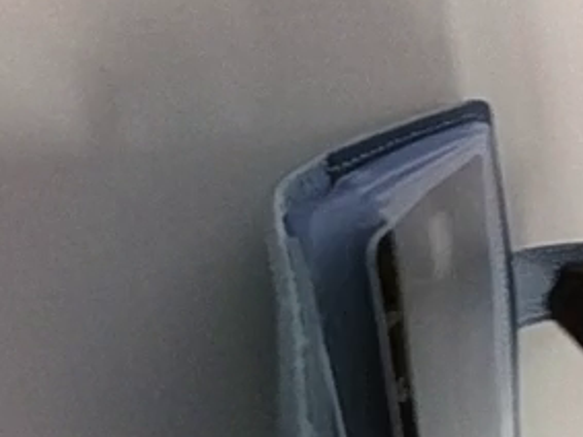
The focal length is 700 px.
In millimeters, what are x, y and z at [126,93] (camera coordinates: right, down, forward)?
(-27, -21, 112)

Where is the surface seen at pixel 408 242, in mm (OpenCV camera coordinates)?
(20, 4, 119)

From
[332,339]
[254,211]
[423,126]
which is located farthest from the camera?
[423,126]

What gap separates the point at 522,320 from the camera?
0.170m

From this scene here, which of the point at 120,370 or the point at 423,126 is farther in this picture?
the point at 423,126

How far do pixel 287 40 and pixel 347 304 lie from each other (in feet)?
0.178

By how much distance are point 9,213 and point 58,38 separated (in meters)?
0.028

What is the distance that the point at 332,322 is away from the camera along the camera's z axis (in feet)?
0.330

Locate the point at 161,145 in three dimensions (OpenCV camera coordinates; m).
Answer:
(-0.022, -0.012, 0.116)

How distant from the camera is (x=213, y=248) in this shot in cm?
12.3

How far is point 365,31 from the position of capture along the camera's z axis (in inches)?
5.58

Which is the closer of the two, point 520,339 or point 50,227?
point 50,227

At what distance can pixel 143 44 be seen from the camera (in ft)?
0.371

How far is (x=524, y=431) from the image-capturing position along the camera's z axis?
0.610 ft

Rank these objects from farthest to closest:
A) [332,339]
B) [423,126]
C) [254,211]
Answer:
1. [423,126]
2. [254,211]
3. [332,339]

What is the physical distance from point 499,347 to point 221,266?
0.070 meters

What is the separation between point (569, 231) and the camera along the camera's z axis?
19.3 cm

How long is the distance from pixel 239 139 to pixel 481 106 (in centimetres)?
6.8

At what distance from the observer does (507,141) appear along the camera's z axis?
172mm

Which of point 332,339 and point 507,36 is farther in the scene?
point 507,36

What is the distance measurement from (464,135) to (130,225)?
78 millimetres

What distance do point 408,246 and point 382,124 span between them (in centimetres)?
3.6

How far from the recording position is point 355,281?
106mm
